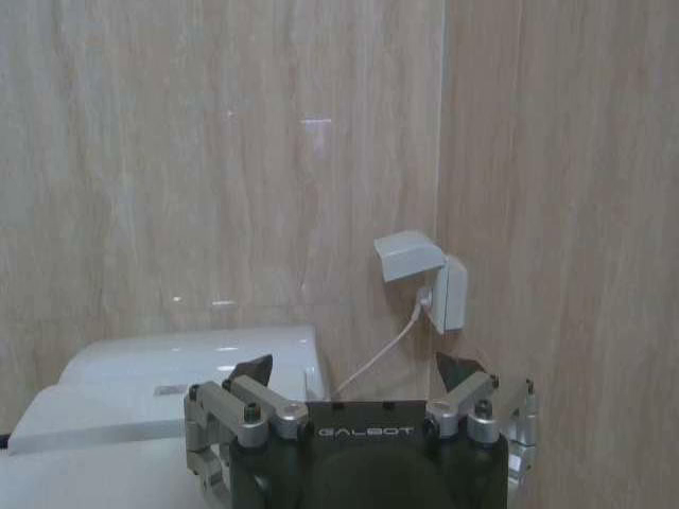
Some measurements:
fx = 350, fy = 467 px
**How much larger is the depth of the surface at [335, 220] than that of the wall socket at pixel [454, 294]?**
0.101 m

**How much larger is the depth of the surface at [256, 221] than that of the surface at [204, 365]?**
0.170 m

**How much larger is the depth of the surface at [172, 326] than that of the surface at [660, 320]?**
0.424 m

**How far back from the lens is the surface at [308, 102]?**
0.679 m

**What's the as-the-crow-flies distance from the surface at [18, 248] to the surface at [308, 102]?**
0.598 m

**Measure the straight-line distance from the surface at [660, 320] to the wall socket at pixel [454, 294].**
0.335 m

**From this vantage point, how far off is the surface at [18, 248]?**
0.659 m

